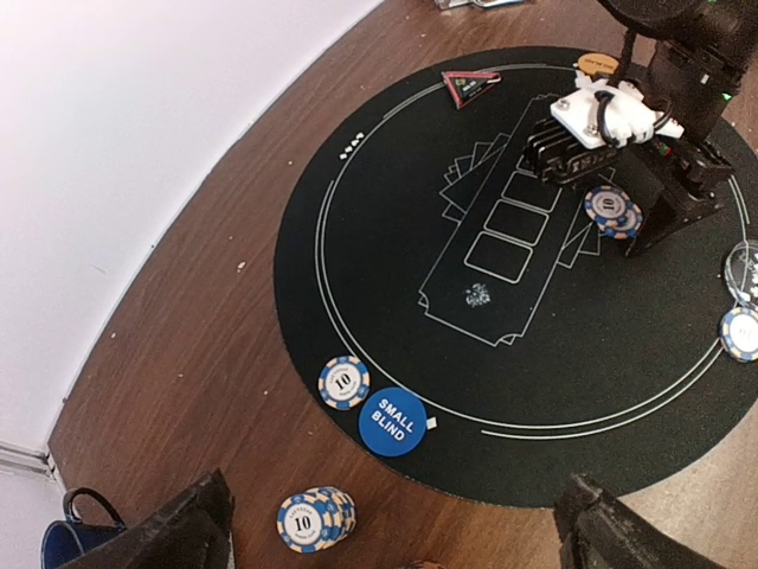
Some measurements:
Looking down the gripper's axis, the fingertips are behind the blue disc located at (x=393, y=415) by 146 mm.
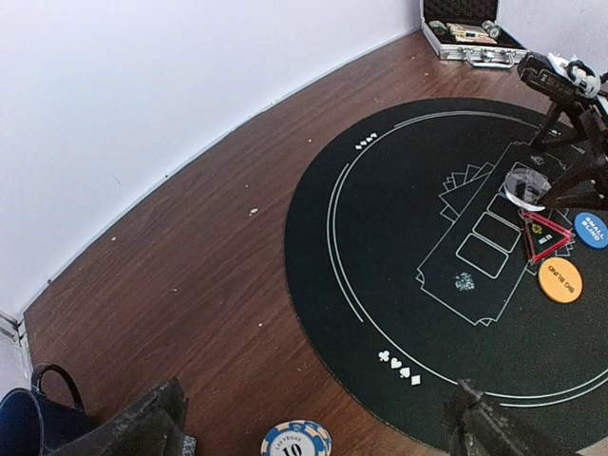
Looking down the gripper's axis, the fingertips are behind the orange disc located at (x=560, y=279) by 140 mm.
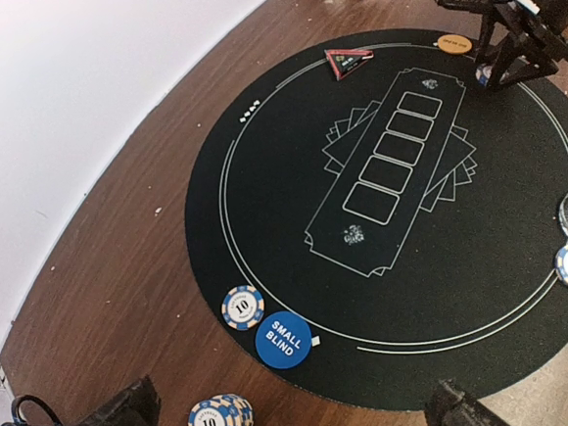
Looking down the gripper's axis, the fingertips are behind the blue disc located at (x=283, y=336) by 143 mm.
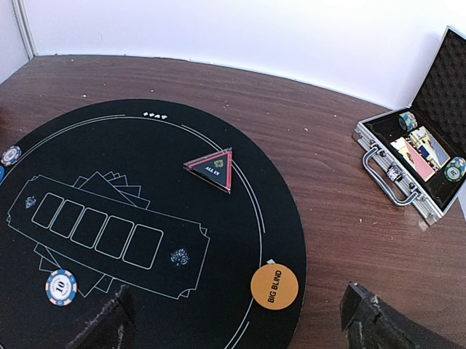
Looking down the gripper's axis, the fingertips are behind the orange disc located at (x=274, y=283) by 102 mm.
